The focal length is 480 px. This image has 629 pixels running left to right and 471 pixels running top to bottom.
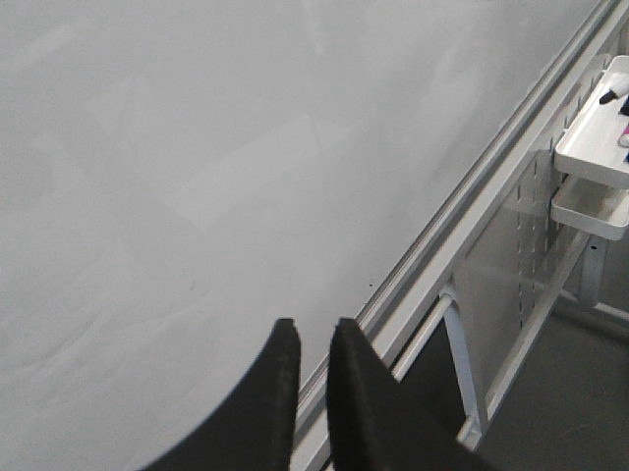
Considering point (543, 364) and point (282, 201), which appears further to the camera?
point (543, 364)

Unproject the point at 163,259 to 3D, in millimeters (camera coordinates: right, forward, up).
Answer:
(-59, 189, -17)

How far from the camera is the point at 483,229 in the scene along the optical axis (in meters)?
0.416

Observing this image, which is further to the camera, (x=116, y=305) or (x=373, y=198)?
(x=373, y=198)

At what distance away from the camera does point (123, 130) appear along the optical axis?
161 mm

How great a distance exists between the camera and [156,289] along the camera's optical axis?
19.1 centimetres

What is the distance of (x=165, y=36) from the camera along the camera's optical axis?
162 millimetres

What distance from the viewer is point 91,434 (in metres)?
0.191

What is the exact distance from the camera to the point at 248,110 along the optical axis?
19.5 cm

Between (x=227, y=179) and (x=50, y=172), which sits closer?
(x=50, y=172)

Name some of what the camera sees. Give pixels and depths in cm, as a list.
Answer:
- white tray [594, 147]: 52.2 cm
- board [197, 147]: 18.3 cm

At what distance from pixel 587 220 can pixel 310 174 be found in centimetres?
44.6

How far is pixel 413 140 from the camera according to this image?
29.3 centimetres

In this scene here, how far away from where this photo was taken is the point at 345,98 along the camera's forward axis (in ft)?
0.774

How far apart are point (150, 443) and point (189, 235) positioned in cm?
9.7

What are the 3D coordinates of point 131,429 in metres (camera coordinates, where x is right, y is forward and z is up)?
(-0.077, 0.204, -0.089)

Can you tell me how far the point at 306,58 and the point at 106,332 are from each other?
13.6 cm

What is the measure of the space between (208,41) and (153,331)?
11.4cm
